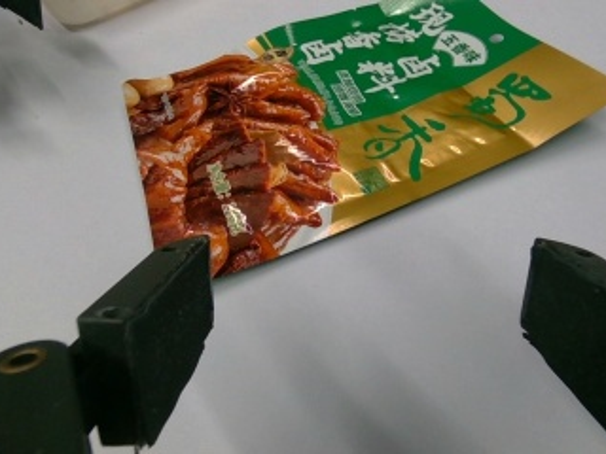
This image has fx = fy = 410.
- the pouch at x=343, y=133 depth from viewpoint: 20.7 cm
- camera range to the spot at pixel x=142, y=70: 28.8 cm
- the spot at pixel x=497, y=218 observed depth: 17.2 cm
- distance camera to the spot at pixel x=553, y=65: 21.2 cm
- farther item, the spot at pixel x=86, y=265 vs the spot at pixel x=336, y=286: the spot at pixel x=86, y=265
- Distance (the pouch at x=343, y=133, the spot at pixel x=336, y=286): 8.3 cm
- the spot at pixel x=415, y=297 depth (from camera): 15.7 cm
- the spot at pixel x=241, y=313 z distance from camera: 16.5 cm
